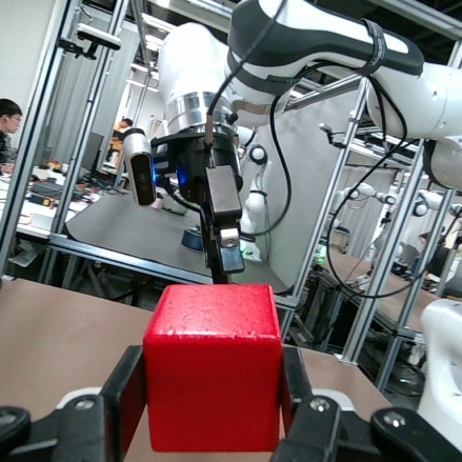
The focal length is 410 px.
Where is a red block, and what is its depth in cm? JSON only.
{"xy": [212, 340], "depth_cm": 14.1}
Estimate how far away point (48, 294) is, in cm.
119.3
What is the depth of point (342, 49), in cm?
49.0
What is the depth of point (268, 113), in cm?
59.3
